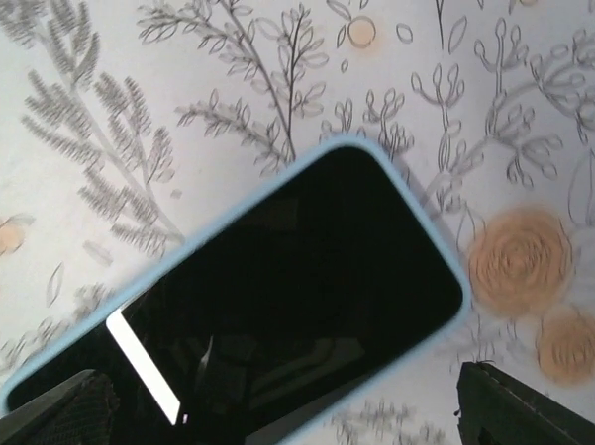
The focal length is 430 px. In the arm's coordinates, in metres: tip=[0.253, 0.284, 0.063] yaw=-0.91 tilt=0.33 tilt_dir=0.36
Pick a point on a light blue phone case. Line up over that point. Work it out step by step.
Light blue phone case: at (347, 140)
Going straight down, the gripper lands at: (277, 329)
Error right in the image ≈ 0.025 m
Error up in the image ≈ 0.060 m
Image right, in the arm's axes = (cos(yaw), sin(yaw)) = (cos(-0.91), sin(-0.91)) = (0.614, -0.790)
Image up, in the arm's axes = (-sin(yaw), cos(yaw)) = (0.790, 0.614)
Move = error right × image right + error up × image up = 0.025 × (0.614, -0.790) + 0.060 × (0.790, 0.614) = (0.063, 0.017) m
Target = tip + move = (0.253, 0.284) + (0.063, 0.017) = (0.316, 0.301) m
Distance to move = √(0.063² + 0.017²) = 0.065 m
Lined up before moving (within 0.02 m)? 0.065 ≥ 0.02, so no
